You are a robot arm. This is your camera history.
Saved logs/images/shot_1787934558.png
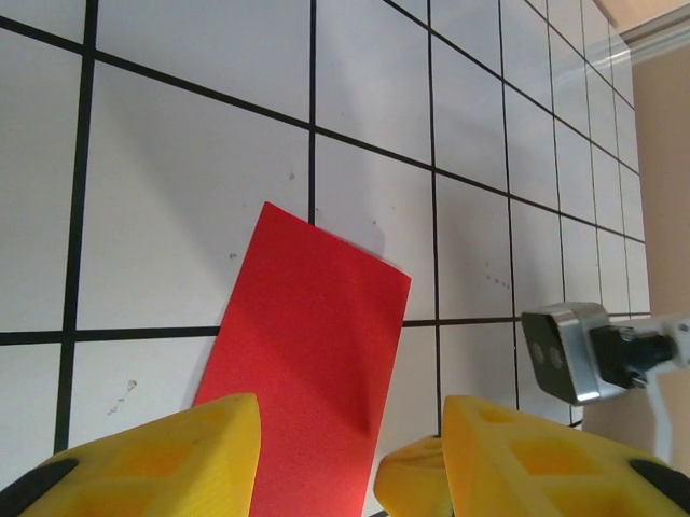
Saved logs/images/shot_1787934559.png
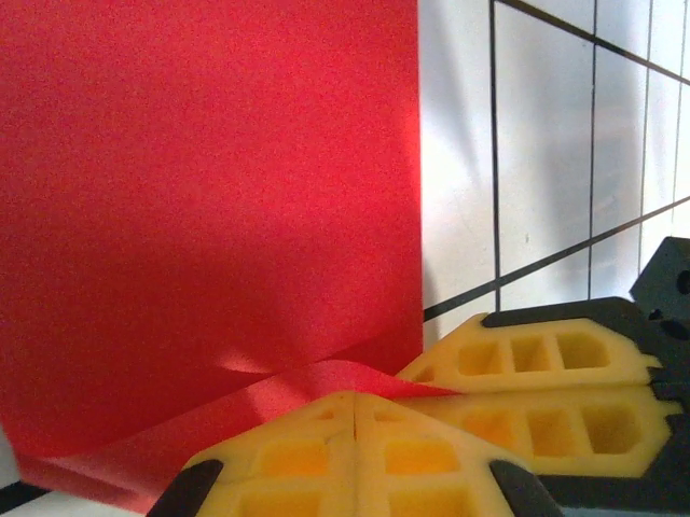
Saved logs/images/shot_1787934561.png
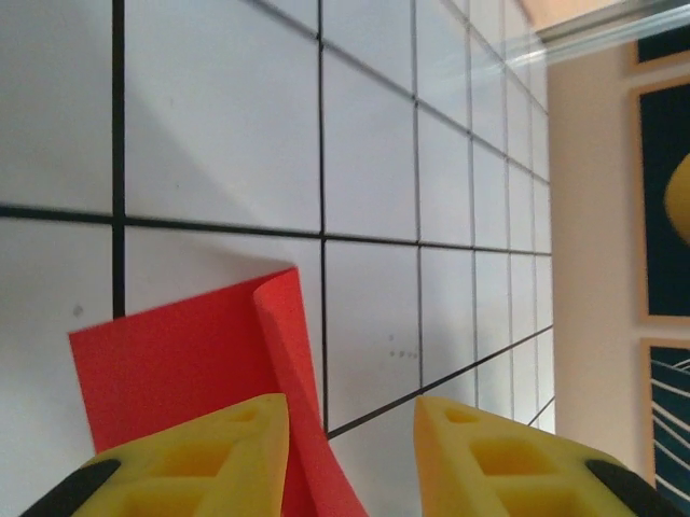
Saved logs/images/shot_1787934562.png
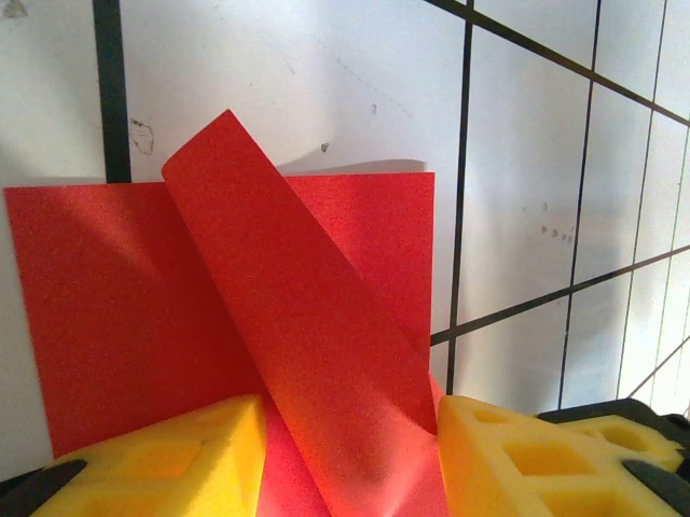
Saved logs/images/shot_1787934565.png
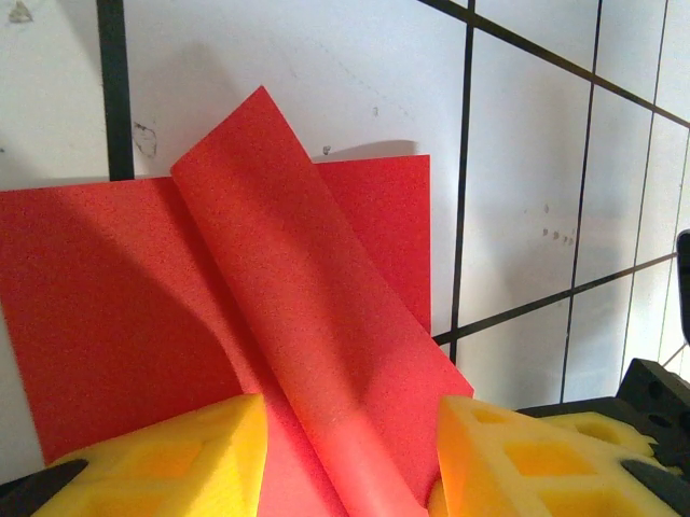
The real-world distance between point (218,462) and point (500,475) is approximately 0.041 meters.
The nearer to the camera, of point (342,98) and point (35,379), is point (35,379).
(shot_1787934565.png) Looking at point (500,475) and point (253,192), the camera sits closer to point (500,475).
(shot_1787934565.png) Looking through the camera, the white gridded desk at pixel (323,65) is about 0.096 meters away.
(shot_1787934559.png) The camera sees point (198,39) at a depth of 0.076 meters.
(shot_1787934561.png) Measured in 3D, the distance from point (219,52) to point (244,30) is 0.019 meters.
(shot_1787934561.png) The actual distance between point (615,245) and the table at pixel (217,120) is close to 0.616 meters.
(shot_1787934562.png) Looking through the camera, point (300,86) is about 0.092 meters away.
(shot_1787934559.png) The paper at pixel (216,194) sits 0.081 meters from the camera.
